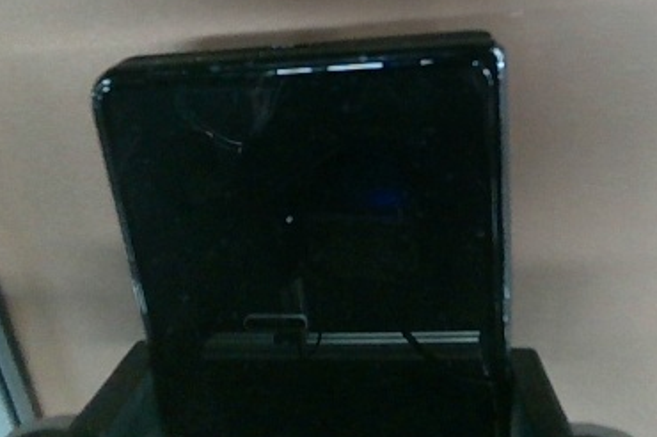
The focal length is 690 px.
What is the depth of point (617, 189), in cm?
16.1
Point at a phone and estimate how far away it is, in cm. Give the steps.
Position in the image: (309, 199)
Edges: (139, 298), (507, 286)
Span in the image = √((507 - 139)² + (298 - 286)²) = 368 px
Real span ≈ 7.1 cm
Distance = focal length · real span / span in the image = 690 · 7.1 / 368 = 13.3 cm
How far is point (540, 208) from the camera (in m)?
0.16
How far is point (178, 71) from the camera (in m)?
0.12
